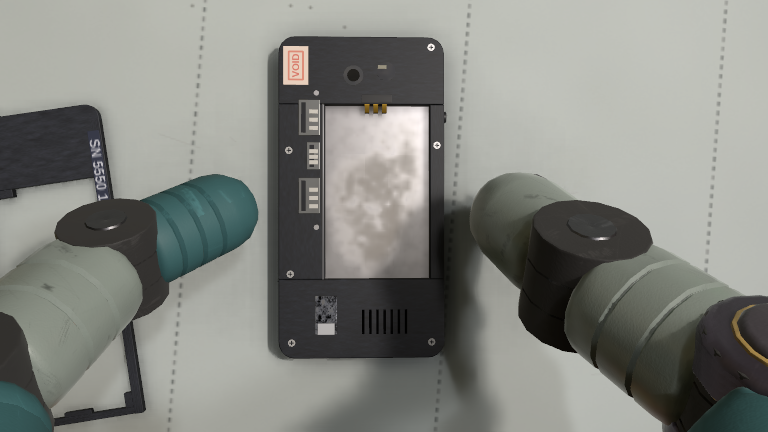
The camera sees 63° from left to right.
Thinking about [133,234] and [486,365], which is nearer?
[133,234]

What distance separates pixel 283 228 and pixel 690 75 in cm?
16.7

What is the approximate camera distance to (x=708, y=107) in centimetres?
24.1

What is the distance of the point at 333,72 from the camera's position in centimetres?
22.7

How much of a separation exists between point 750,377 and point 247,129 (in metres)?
0.18

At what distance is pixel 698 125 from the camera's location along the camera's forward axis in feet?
0.79

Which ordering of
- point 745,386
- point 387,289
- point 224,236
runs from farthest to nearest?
point 387,289, point 224,236, point 745,386

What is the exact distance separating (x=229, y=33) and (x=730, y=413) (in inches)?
7.93

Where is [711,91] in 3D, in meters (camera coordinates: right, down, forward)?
(0.127, -0.048, 0.241)

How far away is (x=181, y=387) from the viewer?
0.23 m

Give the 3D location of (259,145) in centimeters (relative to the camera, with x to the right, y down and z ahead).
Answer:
(-4.7, -2.7, 23.5)

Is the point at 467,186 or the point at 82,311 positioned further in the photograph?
the point at 467,186

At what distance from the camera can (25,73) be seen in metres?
0.23

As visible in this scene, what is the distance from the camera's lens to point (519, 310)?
18.0 centimetres

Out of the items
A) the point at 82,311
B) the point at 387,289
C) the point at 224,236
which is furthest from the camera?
the point at 387,289

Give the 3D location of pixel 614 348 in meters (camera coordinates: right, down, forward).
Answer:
(0.054, 0.031, 0.145)

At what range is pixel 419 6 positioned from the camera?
0.24 meters

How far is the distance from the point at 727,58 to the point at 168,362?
24.4cm

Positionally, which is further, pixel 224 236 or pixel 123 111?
pixel 123 111

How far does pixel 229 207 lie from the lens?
0.616 ft

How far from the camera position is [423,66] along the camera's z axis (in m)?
0.23

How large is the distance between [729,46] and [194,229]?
21.1 centimetres

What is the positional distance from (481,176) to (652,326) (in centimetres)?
10.9
